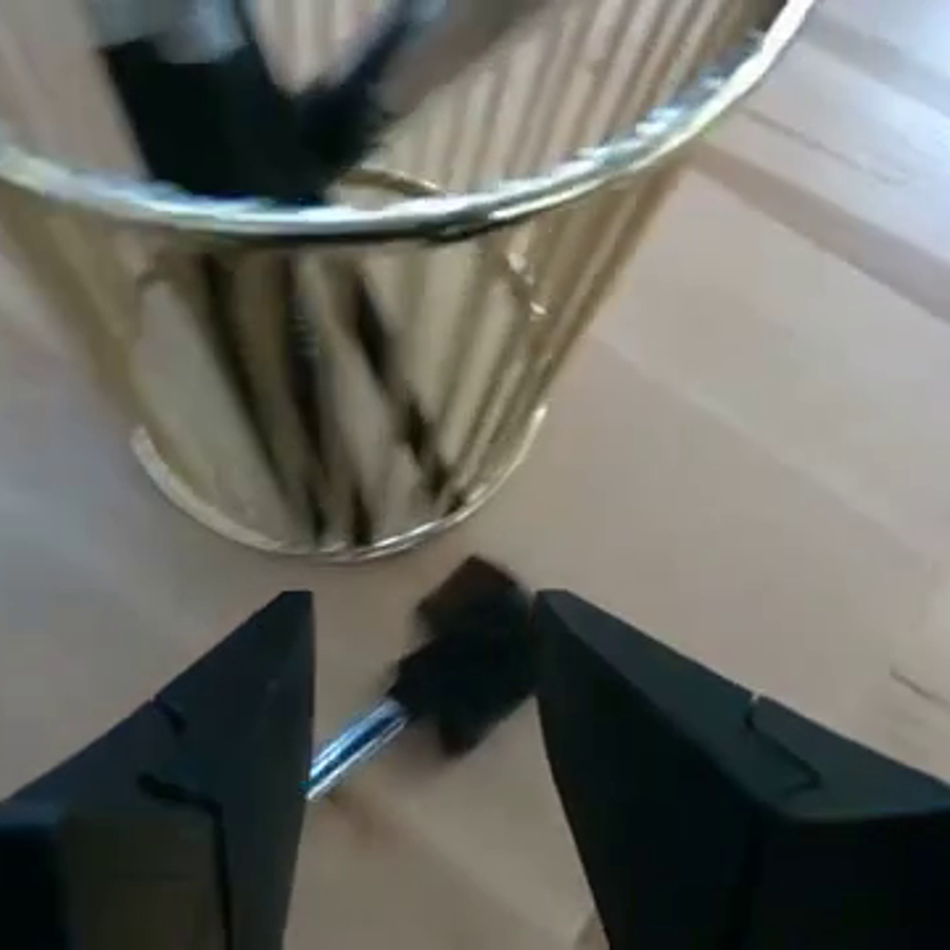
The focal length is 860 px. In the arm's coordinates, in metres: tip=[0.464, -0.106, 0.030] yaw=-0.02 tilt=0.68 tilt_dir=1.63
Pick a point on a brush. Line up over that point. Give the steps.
Brush: pixel (460, 687)
Spot straight below the gripper: (438, 650)
Gap right in the picture ~ 0.004 m
Gap up in the picture ~ -0.005 m
Picture right, in the arm's axes = (cos(yaw), sin(yaw)) = (cos(-0.02), sin(-0.02)) = (1.000, -0.020)
Picture up, in the arm's axes = (-sin(yaw), cos(yaw)) = (0.020, 1.000)
Move = gap right * picture right + gap up * picture up = 0.004 * (1.000, -0.020) + (-0.005) * (0.020, 1.000) = (0.004, -0.005) m
New position = tip + move = (0.464, -0.106) + (0.004, -0.005) = (0.468, -0.111) m
Length of the move = sqrt(0.004**2 + (-0.005)**2) = 0.006 m
Already lined up (within 0.02 m)? 0.006 < 0.02, so yes
